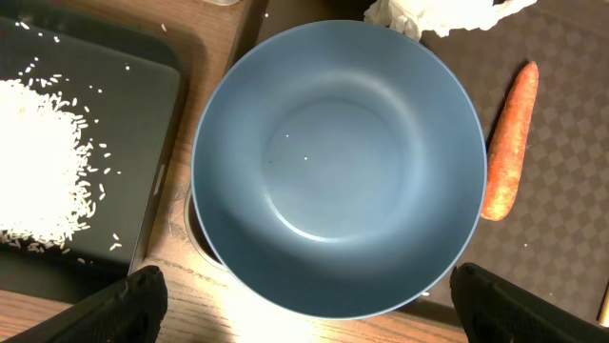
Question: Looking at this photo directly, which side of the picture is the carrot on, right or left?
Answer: Right.

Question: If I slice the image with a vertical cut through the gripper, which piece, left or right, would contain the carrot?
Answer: Right.

